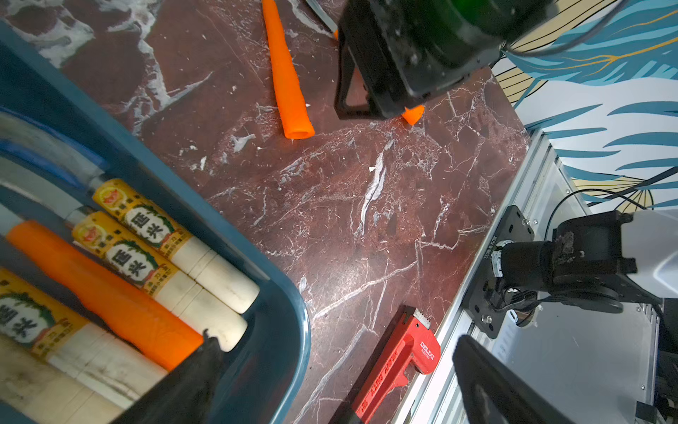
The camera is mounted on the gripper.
[request] Work out how the tool tip must move in its own frame to touch the dark teal storage box at pixel (267, 363). Round it. Answer in a sentence.
[reply] The hand-frame displacement from the fingertips to the dark teal storage box at pixel (267, 363) is 5 centimetres left, 8 centimetres down and 5 centimetres forward.
[request] How much farther forward along the approach axis is the red pipe wrench at pixel (413, 346) than the fingertips? Round it. Answer in a sentence.
[reply] Only counting the approach direction, the red pipe wrench at pixel (413, 346) is forward of the fingertip plane by 10 centimetres.
[request] Is the red pipe wrench at pixel (413, 346) left or right of the gripper, and by how much? Round it. Answer in a sentence.
[reply] The off-center distance of the red pipe wrench at pixel (413, 346) from the gripper centerline is 8 centimetres right.
